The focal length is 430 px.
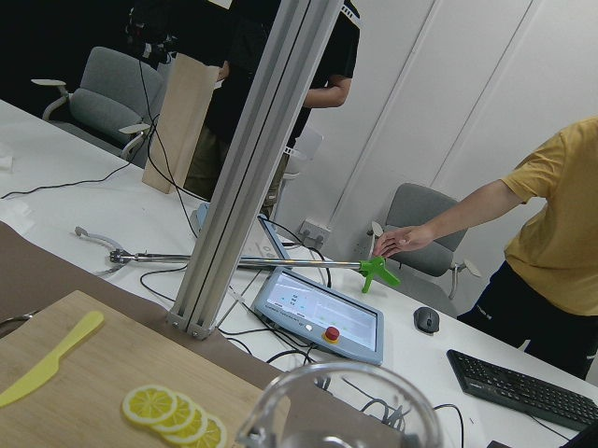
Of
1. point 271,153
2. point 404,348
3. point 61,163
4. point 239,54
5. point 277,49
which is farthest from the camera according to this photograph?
point 61,163

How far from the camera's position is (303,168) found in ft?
7.689

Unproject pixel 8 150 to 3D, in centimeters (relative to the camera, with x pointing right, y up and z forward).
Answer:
(-75.5, 18.6, 111.6)

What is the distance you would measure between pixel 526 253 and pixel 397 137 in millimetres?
1182

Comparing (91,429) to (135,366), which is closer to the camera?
(91,429)

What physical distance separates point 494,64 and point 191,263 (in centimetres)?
209.8

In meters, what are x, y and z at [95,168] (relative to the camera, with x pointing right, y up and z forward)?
(-0.594, 0.158, 1.257)

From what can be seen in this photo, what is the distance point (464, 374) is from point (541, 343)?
0.530 m

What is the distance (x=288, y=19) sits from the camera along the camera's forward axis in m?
0.487

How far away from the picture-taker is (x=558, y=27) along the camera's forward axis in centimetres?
205.4

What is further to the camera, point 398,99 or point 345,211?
point 345,211

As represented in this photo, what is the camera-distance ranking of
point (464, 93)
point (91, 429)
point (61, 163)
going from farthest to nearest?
point (464, 93) → point (61, 163) → point (91, 429)

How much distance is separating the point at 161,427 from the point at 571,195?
3.835 feet

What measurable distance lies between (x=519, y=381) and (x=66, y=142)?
1.453 m

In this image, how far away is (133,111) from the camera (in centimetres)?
229.9

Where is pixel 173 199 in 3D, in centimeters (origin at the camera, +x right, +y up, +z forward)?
(-37.4, 6.9, 127.5)

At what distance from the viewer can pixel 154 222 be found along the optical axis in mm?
1114

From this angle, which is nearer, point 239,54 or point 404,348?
point 404,348

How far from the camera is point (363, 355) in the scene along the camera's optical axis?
900 millimetres

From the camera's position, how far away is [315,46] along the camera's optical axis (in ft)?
1.603

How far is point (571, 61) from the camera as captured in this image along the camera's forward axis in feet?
6.841

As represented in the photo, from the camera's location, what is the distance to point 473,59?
2.170 m

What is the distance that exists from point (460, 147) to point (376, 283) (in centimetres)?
131.7
